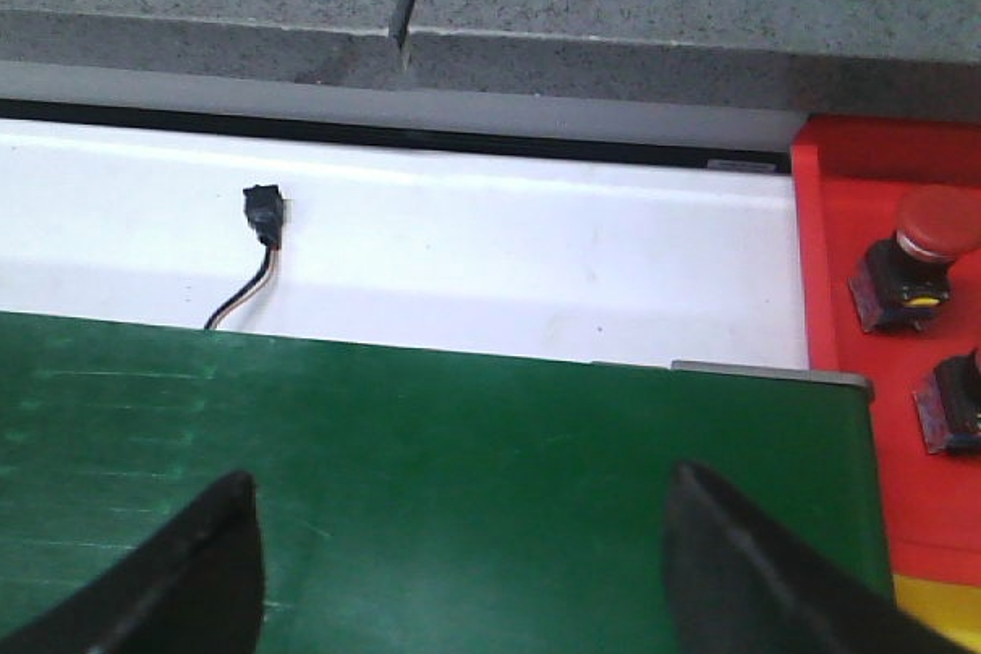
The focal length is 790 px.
Could you estimate how far the red button is from the gripper's fingertips in each direction? Please give signed x, y, z in centimeters, where the axes are x right, y down, z forward.
(20.9, -7.3, 23.8)
